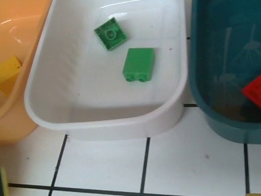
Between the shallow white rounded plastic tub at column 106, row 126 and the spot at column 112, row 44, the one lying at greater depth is the spot at column 112, row 44.
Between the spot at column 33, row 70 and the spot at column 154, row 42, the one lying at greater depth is the spot at column 154, row 42.
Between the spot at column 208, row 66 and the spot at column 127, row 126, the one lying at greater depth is the spot at column 208, row 66.
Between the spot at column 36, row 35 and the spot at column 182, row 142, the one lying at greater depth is the spot at column 36, row 35.
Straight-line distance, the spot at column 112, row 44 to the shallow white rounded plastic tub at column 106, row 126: 0.15 m.
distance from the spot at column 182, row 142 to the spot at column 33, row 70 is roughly 0.17 m
